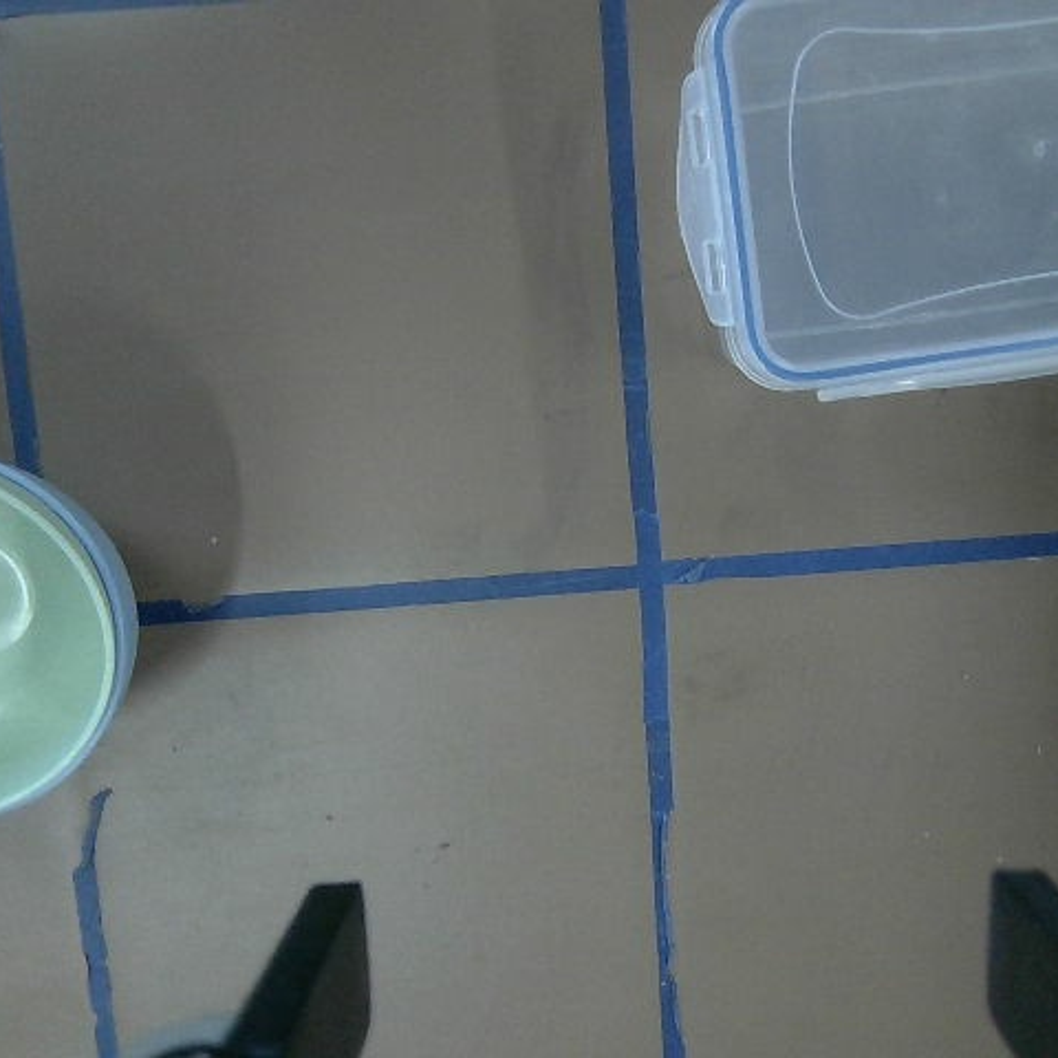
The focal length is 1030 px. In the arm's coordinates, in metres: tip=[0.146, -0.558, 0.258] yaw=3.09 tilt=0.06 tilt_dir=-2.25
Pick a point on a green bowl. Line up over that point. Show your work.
Green bowl: pixel (1, 627)
Going straight down, the gripper lands at: (606, 626)
Error right in the picture ≈ -0.241 m
Error up in the picture ≈ 0.008 m
Picture right, in the arm's axes = (cos(yaw), sin(yaw)) = (cos(3.09), sin(3.09)) = (-0.999, 0.052)
Picture up, in the arm's axes = (-sin(yaw), cos(yaw)) = (-0.052, -0.999)
Move = error right · picture right + error up · picture up = -0.241 · (-0.999, 0.052) + 0.008 · (-0.052, -0.999) = (0.240, -0.021) m
Target = tip + move = (0.146, -0.558) + (0.240, -0.021) = (0.386, -0.579) m
Distance to move = √(0.240² + (-0.021)²) = 0.241 m
Lined up before the move (within 0.02 m)? 0.241 ≥ 0.02, so no
